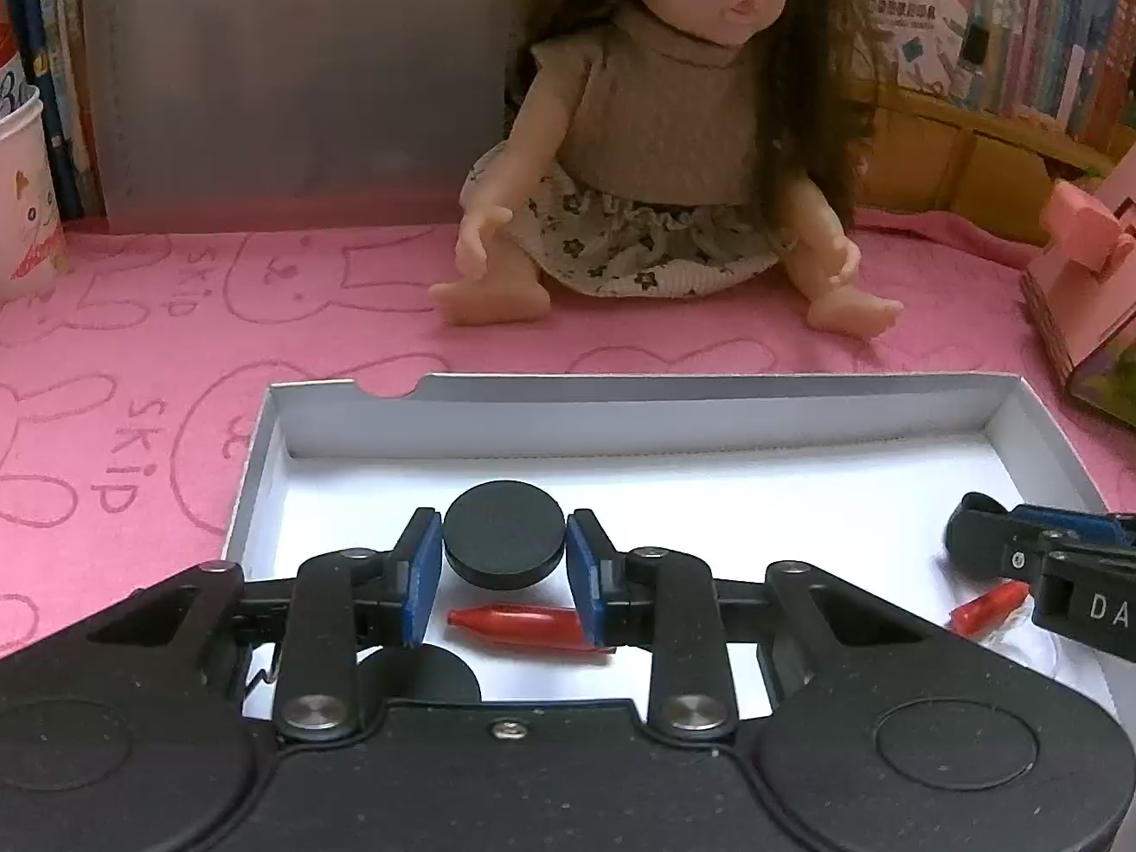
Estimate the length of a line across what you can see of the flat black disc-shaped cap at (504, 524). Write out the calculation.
Actual size ≈ 2.9 cm
Edge pixels: (504, 480), (504, 590)
Size in the image = 590 - 480 = 110 px
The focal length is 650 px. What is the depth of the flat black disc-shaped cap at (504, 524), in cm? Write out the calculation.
Depth = focal length × actual size / size in the image = 650 × 2.9 / 110 = 17.1 cm
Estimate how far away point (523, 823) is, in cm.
4.5
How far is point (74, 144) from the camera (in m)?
0.287
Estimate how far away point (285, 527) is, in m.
0.186
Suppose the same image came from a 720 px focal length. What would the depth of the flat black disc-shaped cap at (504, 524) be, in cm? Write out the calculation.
Depth = focal length × actual size / size in the image = 720 × 2.9 / 110 = 19.0 cm
